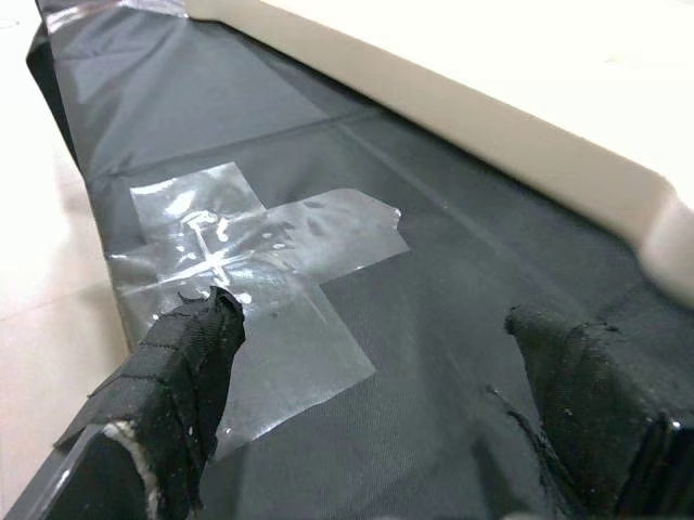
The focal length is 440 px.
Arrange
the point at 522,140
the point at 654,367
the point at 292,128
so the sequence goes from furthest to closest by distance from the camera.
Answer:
the point at 292,128 > the point at 522,140 > the point at 654,367

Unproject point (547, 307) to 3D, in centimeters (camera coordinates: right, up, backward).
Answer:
(7.3, -1.7, -16.1)

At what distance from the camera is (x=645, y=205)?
173mm

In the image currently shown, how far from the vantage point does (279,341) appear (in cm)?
15.2

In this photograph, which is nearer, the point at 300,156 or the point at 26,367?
the point at 300,156

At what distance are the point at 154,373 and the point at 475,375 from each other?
0.10 m

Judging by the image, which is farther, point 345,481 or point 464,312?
point 464,312

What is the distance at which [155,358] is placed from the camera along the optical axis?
7.2 cm

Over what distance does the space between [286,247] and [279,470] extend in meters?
0.09

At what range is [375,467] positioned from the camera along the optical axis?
0.12 metres

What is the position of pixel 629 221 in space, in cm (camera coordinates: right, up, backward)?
(11.7, 1.6, -18.1)

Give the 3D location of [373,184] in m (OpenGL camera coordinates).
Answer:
(0.012, 0.039, -0.222)

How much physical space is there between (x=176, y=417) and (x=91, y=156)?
9.08 inches

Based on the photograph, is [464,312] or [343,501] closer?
[343,501]

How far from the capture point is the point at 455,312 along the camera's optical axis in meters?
0.16

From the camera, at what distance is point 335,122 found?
0.27m

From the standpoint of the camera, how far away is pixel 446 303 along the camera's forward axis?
164 mm

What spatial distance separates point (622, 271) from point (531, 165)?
6.6 cm

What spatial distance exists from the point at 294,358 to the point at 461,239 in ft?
0.29

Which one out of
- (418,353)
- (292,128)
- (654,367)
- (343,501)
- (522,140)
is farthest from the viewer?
(292,128)

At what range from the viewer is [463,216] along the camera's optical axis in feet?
0.66

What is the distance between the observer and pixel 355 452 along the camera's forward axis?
124 millimetres

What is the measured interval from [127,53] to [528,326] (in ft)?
1.32
